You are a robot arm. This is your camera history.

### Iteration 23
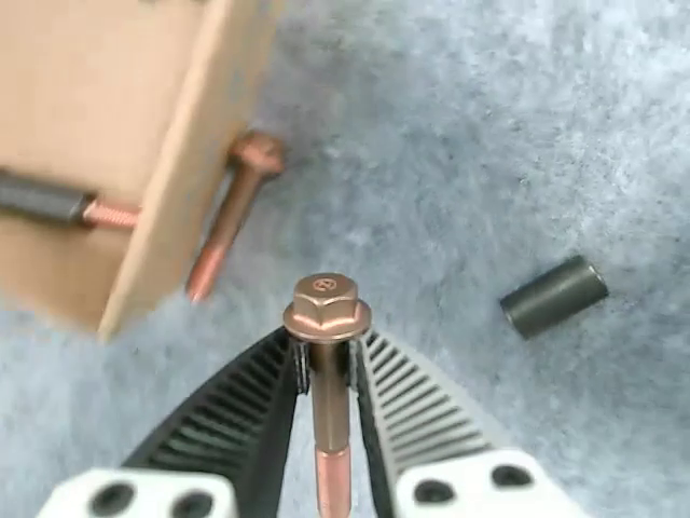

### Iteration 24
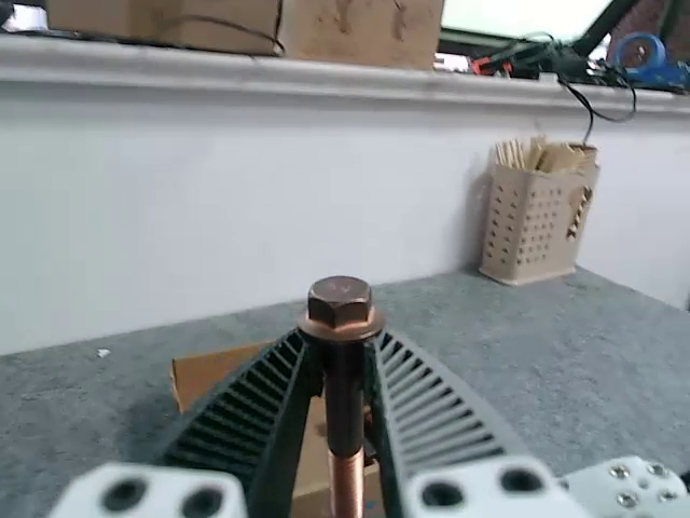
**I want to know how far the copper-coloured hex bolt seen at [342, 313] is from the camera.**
~11.8 cm

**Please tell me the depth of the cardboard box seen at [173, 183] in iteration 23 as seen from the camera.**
~14.5 cm

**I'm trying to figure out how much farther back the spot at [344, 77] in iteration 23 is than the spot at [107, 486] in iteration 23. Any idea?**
~10.1 cm

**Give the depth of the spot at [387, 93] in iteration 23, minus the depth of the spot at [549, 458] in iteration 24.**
-19.8 cm

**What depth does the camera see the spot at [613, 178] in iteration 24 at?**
~84.3 cm

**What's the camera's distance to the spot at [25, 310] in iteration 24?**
~44.1 cm

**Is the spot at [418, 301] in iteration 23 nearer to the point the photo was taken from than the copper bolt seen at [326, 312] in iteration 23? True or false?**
False

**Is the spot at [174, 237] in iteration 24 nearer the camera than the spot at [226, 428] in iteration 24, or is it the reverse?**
The spot at [226, 428] in iteration 24

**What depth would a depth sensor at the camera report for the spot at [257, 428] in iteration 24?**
~9.4 cm

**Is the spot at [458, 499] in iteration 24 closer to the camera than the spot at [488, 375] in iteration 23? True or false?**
True

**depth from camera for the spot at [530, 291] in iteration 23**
~18.1 cm

